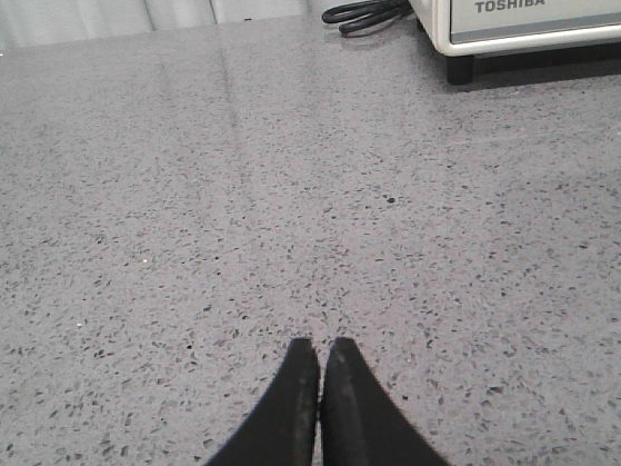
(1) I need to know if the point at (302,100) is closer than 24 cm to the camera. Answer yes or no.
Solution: no
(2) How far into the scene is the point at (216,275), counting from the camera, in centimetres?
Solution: It's 23.5 cm away.
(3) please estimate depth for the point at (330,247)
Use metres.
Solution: Looks like 0.240 m.
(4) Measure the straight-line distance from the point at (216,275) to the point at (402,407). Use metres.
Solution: Roughly 0.102 m.
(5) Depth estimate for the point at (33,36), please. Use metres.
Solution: I'd say 0.638 m.
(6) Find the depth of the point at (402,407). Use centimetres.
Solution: I'd estimate 16.8 cm.
